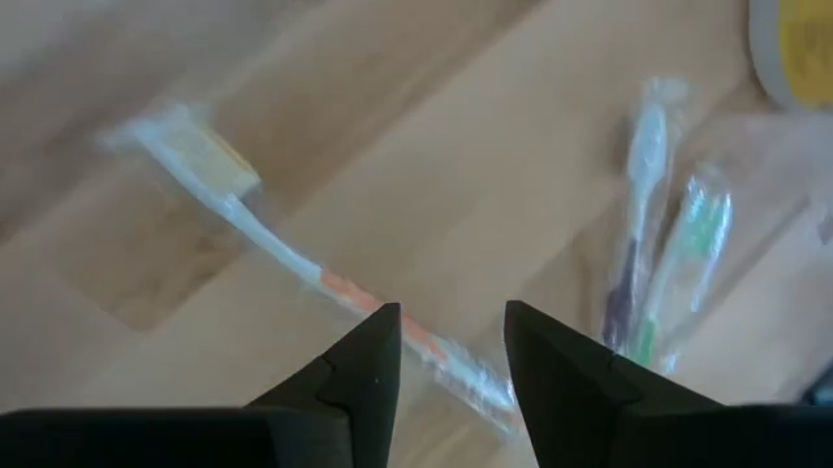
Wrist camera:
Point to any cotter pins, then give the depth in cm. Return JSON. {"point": null, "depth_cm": null}
Can you see a wrapped toothbrush? Return JSON. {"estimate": true}
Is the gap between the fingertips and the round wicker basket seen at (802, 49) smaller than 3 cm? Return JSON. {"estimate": null}
